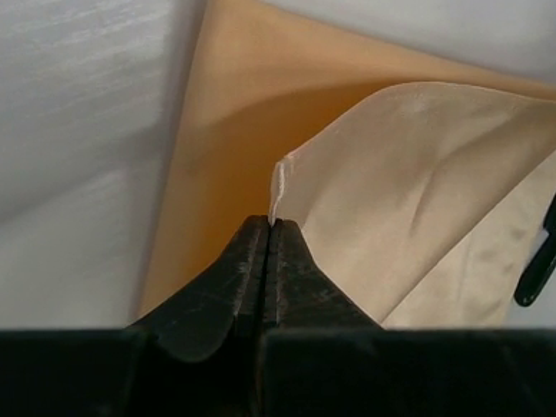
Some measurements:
- How far from the camera would you say the spot at (540, 37) is? Roughly is fine.
- Close to 278 mm.
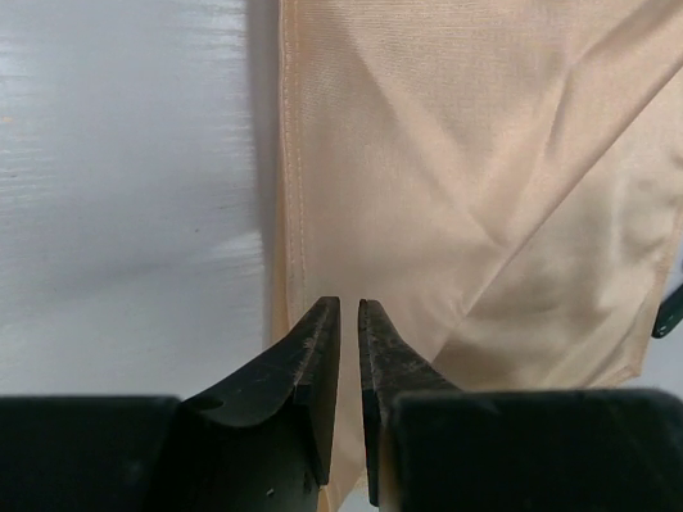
- How far from the camera would you say the spot at (384, 122) is? Roughly is fine.
- Close to 186 mm.
